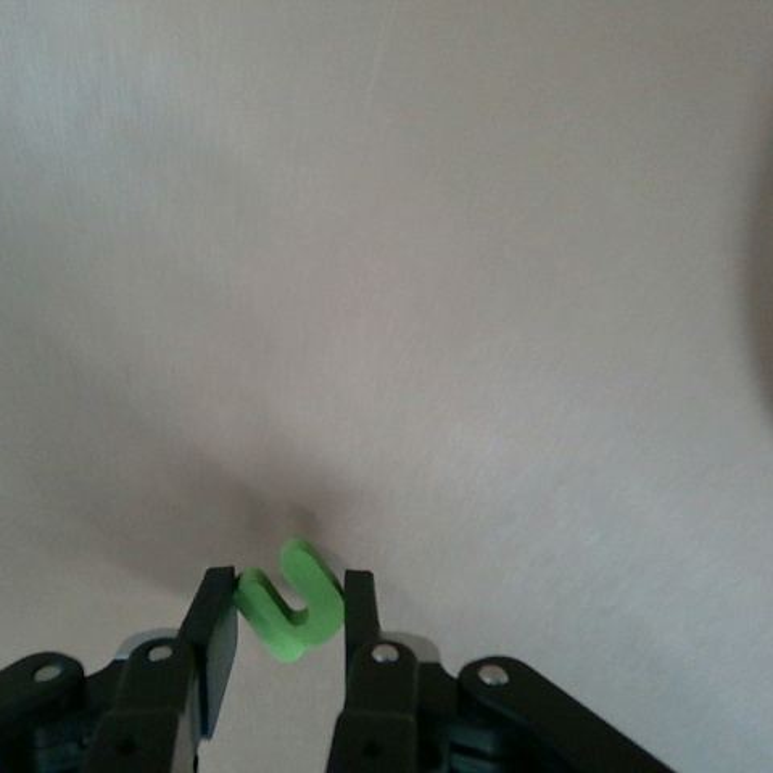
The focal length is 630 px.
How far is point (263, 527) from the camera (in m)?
0.173
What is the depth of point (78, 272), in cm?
16.4
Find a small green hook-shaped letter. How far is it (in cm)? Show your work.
Pixel: (276, 622)
Edges: (254, 628), (331, 573)
Apparent size = √((331 - 254)² + (628 - 573)²) = 95 px
Real size ≈ 2.3 cm
Distance from the camera = focal length · real size / apparent size = 630 · 2.3 / 95 = 15.3 cm
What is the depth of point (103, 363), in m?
0.166
